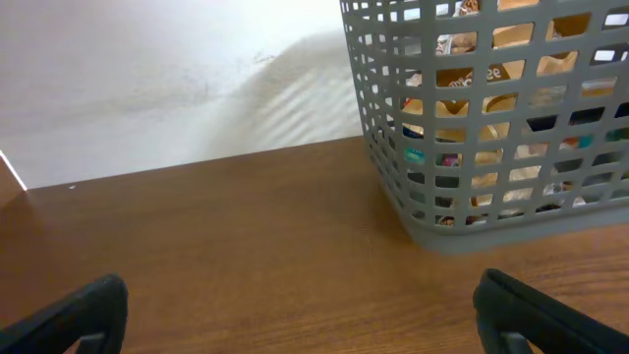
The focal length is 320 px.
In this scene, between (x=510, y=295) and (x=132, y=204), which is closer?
(x=510, y=295)

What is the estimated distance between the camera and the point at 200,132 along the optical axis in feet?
1.982

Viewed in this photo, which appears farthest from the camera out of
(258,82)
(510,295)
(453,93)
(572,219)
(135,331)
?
(258,82)

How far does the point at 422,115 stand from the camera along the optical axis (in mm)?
246

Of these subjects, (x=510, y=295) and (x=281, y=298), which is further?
(x=281, y=298)

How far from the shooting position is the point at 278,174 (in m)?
0.540

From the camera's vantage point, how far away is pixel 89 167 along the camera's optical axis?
0.621 m

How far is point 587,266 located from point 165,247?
462mm

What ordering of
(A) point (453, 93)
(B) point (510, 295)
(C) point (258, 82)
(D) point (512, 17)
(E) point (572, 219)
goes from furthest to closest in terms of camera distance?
(C) point (258, 82) → (E) point (572, 219) → (A) point (453, 93) → (D) point (512, 17) → (B) point (510, 295)

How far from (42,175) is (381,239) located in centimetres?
66.9

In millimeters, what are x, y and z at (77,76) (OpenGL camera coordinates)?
(-409, 175, -542)

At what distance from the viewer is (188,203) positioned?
19.63 inches

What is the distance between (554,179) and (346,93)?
38.3 cm

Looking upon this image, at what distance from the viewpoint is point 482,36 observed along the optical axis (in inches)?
7.77

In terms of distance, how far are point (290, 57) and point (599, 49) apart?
0.428 metres

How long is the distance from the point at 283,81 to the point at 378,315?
0.428 meters

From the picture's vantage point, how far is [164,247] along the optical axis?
0.410m

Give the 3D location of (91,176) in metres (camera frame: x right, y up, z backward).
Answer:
(-0.445, 0.003, -0.630)

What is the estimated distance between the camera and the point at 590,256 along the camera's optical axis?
30.6 centimetres

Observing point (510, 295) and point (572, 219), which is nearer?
point (510, 295)

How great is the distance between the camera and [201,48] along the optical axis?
536 millimetres

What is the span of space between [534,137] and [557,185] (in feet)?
0.234

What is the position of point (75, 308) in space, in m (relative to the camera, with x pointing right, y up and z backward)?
(-0.055, -0.030, -0.073)
